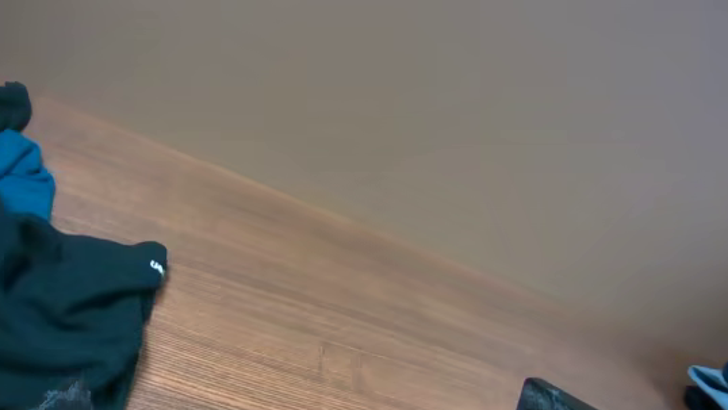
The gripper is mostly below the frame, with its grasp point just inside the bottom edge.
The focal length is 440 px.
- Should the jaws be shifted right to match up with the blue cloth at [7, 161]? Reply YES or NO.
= NO
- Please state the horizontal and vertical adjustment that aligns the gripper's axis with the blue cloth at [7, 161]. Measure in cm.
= left 26.7, down 3.2
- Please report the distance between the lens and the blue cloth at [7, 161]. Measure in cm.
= 38.7
